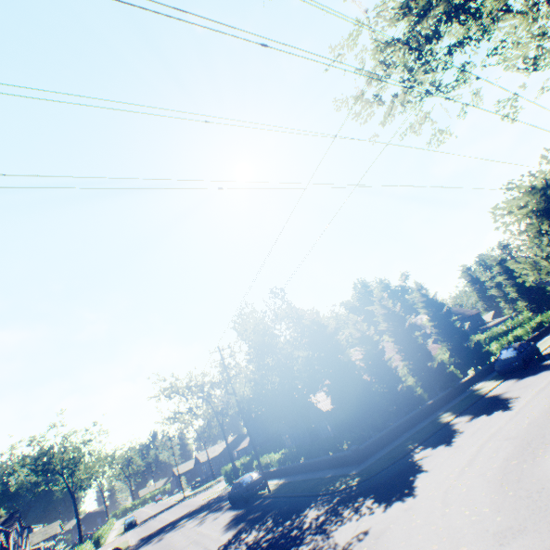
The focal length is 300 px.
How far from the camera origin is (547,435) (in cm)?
973

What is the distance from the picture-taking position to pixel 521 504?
6.89 m

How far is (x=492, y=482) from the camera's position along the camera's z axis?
845 centimetres

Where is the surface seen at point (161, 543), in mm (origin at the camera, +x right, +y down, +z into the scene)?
(-9042, 21465, 23518)

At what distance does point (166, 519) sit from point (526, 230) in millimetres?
47725

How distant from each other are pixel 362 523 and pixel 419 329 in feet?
182

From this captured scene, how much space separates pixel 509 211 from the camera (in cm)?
656

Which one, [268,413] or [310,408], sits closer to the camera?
[268,413]

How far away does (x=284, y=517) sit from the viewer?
48.6ft

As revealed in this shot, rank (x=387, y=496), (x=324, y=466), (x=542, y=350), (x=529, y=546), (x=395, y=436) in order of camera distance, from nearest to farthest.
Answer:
(x=529, y=546) < (x=387, y=496) < (x=395, y=436) < (x=324, y=466) < (x=542, y=350)

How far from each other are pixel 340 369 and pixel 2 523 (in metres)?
54.3

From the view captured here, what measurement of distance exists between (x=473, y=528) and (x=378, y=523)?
3.42 metres

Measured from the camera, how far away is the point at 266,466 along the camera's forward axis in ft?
97.3

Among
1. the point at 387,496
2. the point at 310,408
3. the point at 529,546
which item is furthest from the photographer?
the point at 310,408

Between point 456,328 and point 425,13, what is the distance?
26.7 m

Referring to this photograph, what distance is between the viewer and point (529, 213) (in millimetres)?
6727

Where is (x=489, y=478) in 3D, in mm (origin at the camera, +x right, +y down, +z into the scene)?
(6415, 6090, 8777)

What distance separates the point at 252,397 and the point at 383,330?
183 feet

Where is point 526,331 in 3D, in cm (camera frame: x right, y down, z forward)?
(2894, 655, 3393)

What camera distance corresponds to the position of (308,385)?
25.2 meters

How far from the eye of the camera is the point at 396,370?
23.0m

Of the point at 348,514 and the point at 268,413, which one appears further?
the point at 268,413

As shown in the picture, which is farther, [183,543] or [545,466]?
[183,543]
